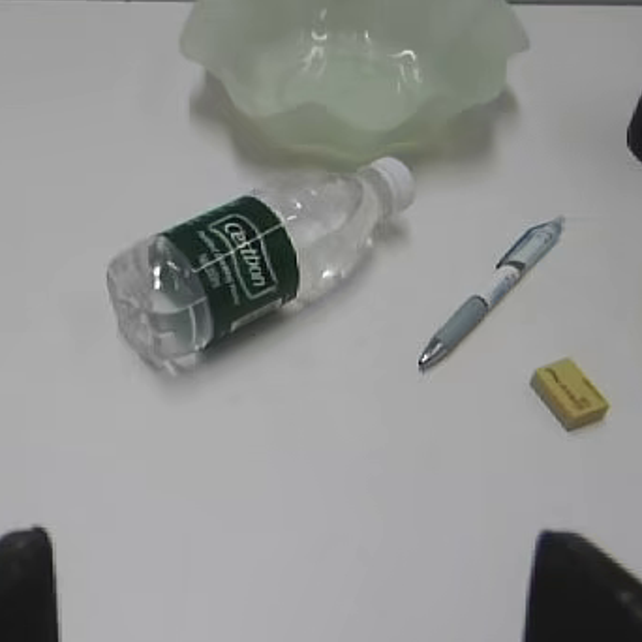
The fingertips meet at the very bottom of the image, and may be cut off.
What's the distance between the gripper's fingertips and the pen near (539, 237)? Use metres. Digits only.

0.436

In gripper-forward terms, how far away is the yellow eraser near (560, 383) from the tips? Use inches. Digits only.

12.2

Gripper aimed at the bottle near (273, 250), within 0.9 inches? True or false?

false

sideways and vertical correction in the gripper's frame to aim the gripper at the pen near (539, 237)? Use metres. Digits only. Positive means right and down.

(0.147, 0.052)

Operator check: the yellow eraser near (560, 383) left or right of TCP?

right

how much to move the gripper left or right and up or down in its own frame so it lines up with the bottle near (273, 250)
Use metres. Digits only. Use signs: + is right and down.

(-0.002, 0.039)

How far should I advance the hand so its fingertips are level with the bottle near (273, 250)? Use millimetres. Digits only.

329

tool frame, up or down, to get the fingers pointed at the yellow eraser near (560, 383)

down

